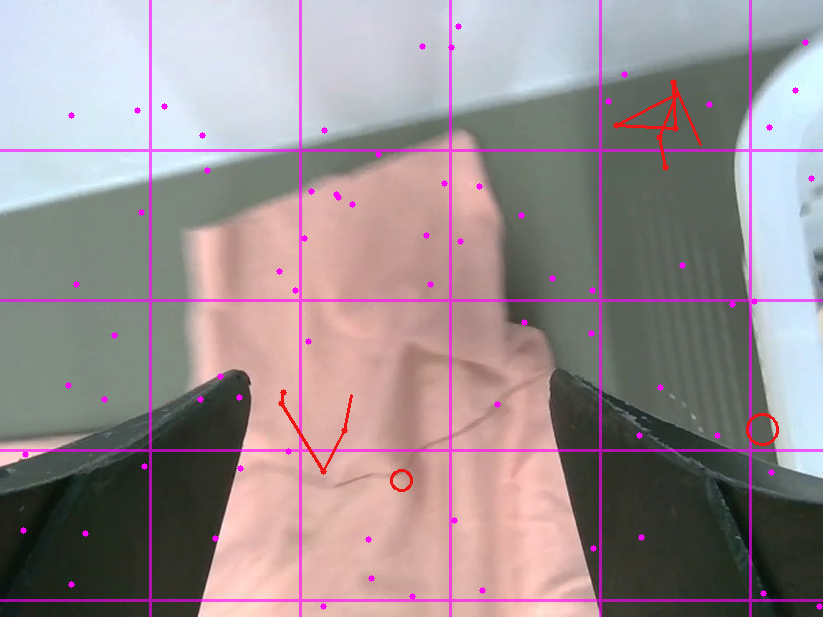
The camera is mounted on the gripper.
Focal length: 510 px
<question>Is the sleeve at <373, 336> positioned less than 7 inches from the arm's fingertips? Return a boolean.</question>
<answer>True</answer>
